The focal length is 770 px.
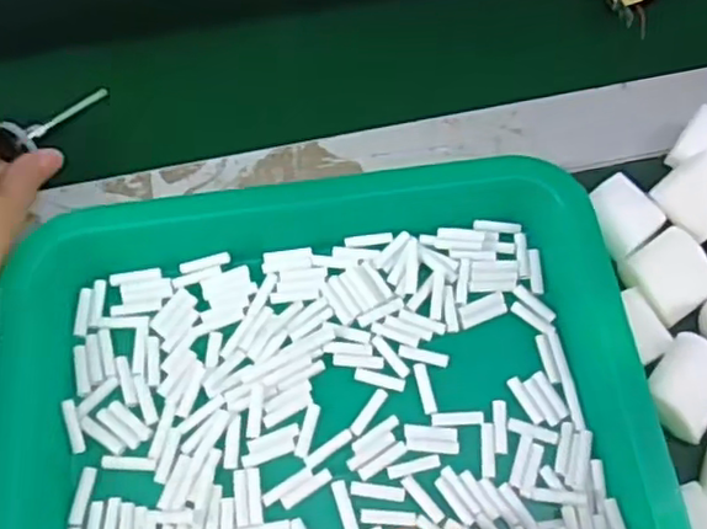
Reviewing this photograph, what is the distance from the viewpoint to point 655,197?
0.369 metres

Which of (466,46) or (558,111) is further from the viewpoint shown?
(466,46)

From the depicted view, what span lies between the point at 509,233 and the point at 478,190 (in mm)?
27

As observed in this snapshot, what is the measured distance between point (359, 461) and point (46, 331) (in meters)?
0.142

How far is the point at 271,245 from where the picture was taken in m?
0.367

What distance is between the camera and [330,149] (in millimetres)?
398

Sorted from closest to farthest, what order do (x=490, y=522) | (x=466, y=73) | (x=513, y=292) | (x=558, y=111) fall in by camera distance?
(x=490, y=522), (x=513, y=292), (x=558, y=111), (x=466, y=73)

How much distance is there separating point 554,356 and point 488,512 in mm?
75

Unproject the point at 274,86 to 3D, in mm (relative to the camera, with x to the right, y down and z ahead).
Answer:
(-49, -111, 481)

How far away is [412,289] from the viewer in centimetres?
35.6

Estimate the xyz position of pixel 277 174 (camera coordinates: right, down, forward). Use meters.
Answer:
(-0.038, -0.046, 0.393)

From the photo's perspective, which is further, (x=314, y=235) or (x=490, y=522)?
(x=314, y=235)

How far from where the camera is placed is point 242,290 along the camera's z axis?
35.9cm

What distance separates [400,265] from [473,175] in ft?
0.181

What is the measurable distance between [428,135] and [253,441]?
179 millimetres

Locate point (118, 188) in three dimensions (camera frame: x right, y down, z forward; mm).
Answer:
(-117, -38, 394)

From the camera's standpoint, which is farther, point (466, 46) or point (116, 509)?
point (466, 46)

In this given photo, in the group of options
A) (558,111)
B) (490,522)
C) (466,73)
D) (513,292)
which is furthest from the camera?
(466,73)

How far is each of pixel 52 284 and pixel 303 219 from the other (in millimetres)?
113

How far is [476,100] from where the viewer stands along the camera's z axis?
0.452m

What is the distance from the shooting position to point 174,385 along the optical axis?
1.119 feet

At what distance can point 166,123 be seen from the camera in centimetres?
47.1

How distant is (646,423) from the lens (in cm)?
30.8
